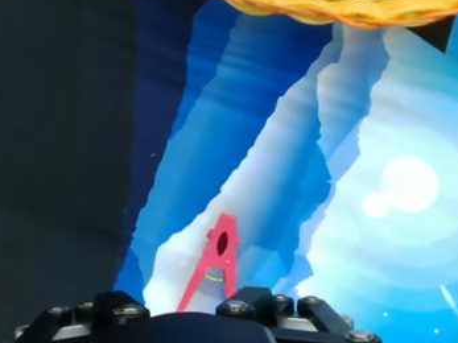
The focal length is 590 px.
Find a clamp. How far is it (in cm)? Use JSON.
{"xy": [213, 263], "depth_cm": 29.7}
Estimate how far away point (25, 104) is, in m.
0.320
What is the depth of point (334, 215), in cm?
30.8
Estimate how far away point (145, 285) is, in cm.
30.1
